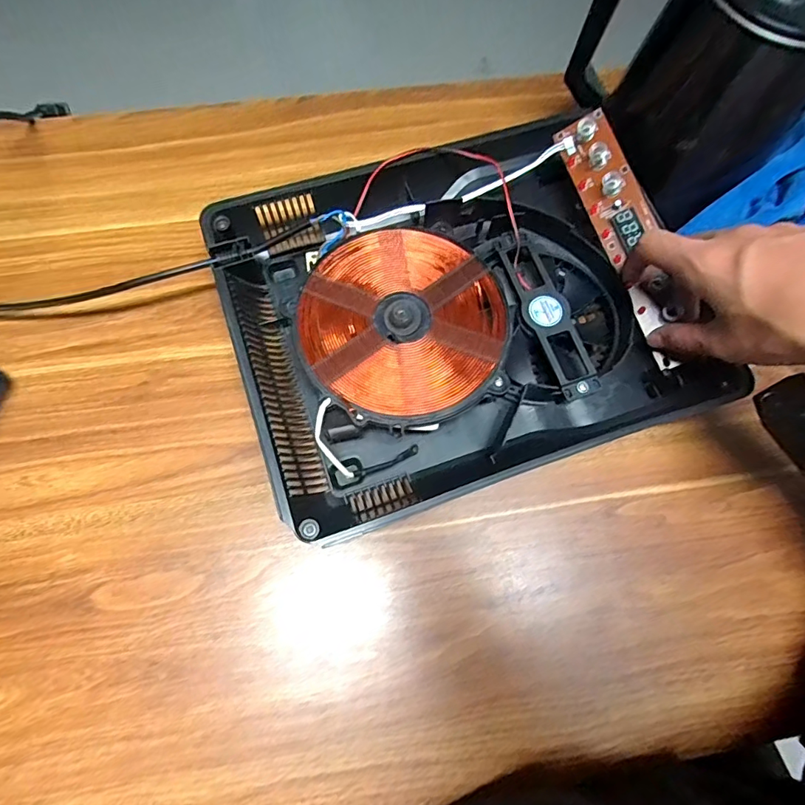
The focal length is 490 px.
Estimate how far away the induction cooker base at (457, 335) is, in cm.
37.8
